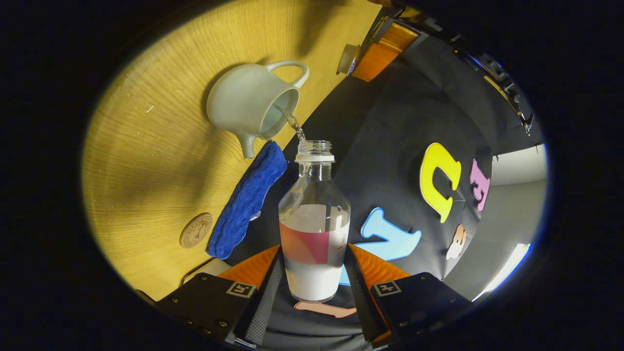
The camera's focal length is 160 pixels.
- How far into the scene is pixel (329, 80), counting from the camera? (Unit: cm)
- 40.1cm.
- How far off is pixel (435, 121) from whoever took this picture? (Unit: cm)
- 47.5cm.
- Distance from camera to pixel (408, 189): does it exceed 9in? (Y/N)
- Y.
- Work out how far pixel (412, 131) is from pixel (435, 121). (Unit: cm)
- 15.6cm.
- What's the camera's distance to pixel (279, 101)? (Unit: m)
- 0.131m.
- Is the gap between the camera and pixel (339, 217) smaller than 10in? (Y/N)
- Y.
